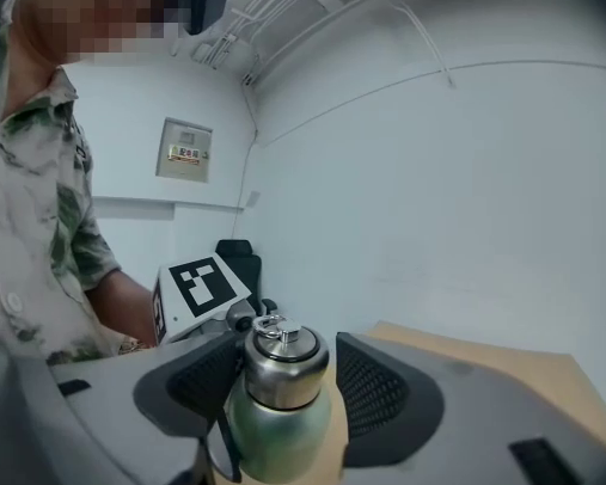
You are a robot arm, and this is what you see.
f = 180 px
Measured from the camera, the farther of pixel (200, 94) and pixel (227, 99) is pixel (227, 99).
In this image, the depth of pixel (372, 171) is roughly 1.2 meters.
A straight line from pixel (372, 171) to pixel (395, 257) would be 0.6 meters long.
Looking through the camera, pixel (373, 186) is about 1.1 meters away.
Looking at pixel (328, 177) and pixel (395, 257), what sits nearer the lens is pixel (395, 257).
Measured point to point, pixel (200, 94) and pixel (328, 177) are 1.8 meters apart.
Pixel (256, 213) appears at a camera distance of 2.0 meters.
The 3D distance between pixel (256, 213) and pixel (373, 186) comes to 1.3 meters.
